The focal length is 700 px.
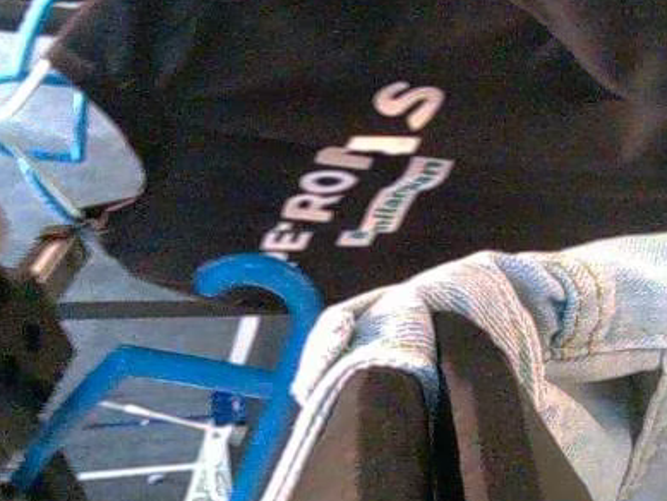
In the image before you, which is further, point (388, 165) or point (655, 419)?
point (388, 165)

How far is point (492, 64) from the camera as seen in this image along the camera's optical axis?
1.146 feet

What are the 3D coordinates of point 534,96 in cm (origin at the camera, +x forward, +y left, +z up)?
(37.1, -10.9, 8.3)

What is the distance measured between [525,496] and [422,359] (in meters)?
0.023

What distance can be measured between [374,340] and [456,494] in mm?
26

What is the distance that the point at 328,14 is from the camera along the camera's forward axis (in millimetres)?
313

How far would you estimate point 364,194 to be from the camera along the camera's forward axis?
468 mm

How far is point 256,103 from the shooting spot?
0.357 metres

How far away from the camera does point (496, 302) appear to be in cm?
10.5

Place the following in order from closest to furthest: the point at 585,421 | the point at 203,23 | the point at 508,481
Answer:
the point at 508,481, the point at 585,421, the point at 203,23

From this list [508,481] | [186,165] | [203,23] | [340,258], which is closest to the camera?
[508,481]

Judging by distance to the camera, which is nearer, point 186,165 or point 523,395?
point 523,395

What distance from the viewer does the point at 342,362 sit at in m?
0.087

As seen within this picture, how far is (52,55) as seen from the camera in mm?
306

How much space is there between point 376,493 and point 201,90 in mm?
301

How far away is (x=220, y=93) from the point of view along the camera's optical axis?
34.5cm

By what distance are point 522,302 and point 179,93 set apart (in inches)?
10.35

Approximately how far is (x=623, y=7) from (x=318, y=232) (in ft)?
0.892

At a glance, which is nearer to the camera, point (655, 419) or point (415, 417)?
point (415, 417)

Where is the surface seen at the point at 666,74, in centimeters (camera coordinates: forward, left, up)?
(31.2, -15.3, 8.1)

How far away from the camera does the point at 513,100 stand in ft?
1.223

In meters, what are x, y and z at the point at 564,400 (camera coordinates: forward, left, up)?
(0.126, -0.043, -0.028)

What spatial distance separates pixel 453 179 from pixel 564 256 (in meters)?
0.327
